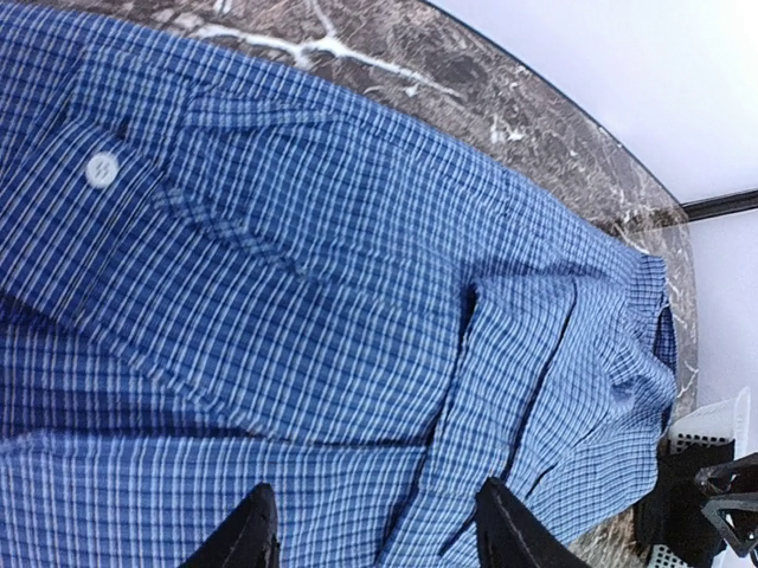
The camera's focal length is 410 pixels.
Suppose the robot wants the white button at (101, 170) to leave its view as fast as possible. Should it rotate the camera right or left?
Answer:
right
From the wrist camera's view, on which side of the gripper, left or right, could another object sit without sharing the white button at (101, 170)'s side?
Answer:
right
